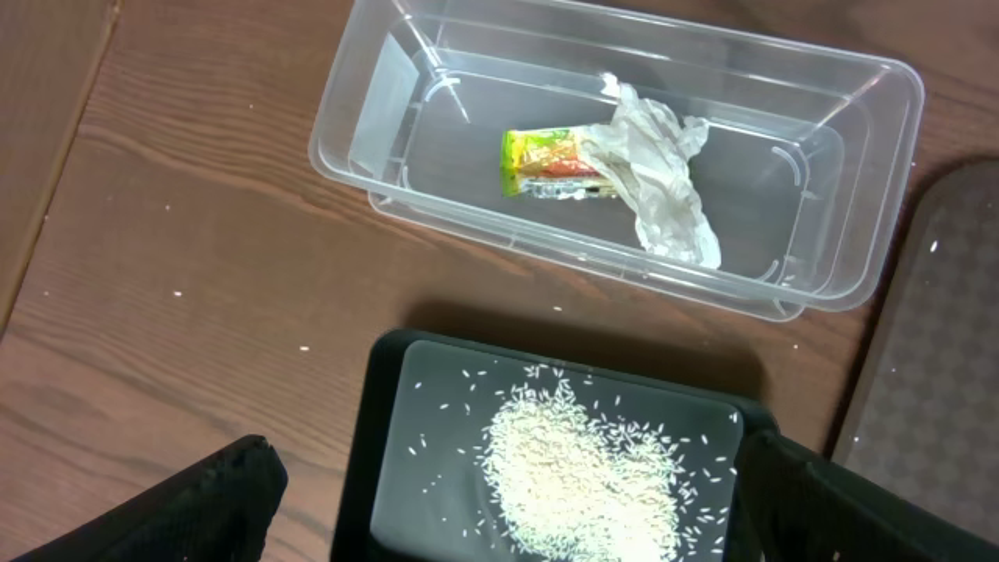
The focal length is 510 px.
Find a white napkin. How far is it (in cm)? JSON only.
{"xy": [640, 149], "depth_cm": 31.9}
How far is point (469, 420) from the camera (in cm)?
37.7
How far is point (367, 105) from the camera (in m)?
0.341
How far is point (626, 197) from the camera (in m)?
0.330
